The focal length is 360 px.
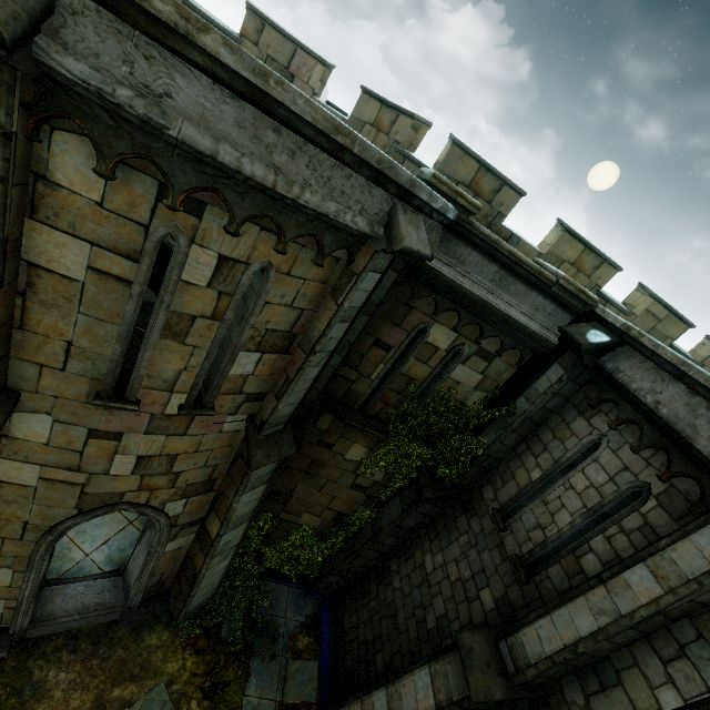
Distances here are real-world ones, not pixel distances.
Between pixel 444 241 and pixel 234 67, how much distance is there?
420 centimetres

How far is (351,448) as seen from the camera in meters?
8.55

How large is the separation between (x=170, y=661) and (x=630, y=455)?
998 centimetres

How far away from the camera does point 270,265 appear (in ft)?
13.9

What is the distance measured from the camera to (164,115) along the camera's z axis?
2844mm

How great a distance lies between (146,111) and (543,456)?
7.69 metres

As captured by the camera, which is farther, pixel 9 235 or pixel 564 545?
pixel 564 545

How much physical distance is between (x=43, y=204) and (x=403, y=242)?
3.62 meters

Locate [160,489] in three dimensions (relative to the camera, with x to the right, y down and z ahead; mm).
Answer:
(-3314, 2294, 6043)

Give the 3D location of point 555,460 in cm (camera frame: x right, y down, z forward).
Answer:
(372, 197, 659)

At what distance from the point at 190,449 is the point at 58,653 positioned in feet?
18.6

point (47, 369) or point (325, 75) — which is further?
point (325, 75)

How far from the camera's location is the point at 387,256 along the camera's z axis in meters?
4.95

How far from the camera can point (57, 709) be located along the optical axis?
258 inches

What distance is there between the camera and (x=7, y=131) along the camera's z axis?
2727mm

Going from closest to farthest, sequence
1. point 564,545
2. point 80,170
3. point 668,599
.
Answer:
point 80,170
point 668,599
point 564,545

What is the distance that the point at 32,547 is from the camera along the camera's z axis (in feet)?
18.8

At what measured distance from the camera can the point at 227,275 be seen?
4.12m

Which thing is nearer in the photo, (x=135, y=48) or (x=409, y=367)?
(x=135, y=48)

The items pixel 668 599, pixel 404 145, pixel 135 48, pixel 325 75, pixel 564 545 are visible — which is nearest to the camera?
pixel 135 48

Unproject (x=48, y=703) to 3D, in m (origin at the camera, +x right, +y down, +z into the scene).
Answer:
(-5.66, 6.44, 6.55)

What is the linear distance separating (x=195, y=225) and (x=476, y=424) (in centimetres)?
754

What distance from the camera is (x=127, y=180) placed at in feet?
10.8
